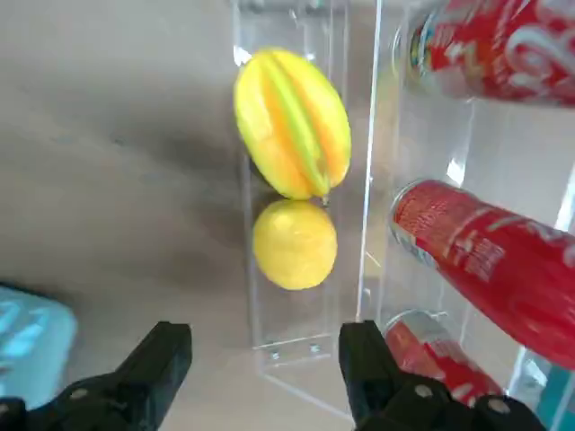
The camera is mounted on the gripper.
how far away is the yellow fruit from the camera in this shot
0.248m
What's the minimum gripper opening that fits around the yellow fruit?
0.064m
